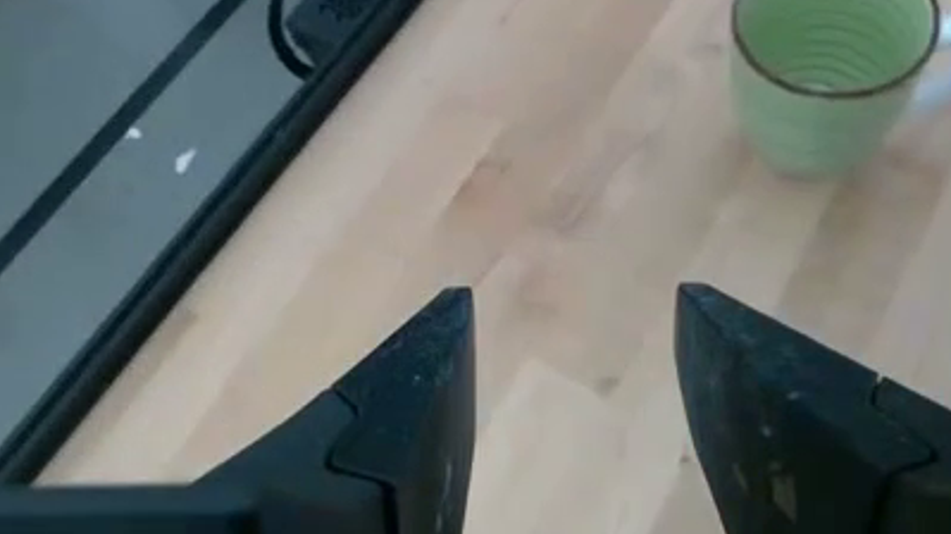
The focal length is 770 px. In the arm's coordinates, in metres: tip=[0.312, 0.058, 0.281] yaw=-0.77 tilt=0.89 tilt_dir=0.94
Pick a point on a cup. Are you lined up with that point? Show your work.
Cup: at (842, 27)
Where the gripper would land if it went straight down: (631, 528)
Gap right in the image ≈ 0.124 m
Gap up in the image ≈ 0.214 m
Image right, in the arm's axes = (cos(yaw), sin(yaw)) = (cos(-0.77), sin(-0.77)) = (0.718, -0.696)
Image up, in the arm's axes = (-sin(yaw), cos(yaw)) = (0.696, 0.718)
Move = gap right × image right + gap up × image up = 0.124 × (0.718, -0.696) + 0.214 × (0.696, 0.718) = (0.238, 0.067) m
New position = tip + move = (0.312, 0.058) + (0.238, 0.067) = (0.550, 0.125) m
Distance to move = √(0.238² + 0.067²) = 0.247 m
Lined up (within 0.02 m)? 0.247 ≥ 0.02, so no
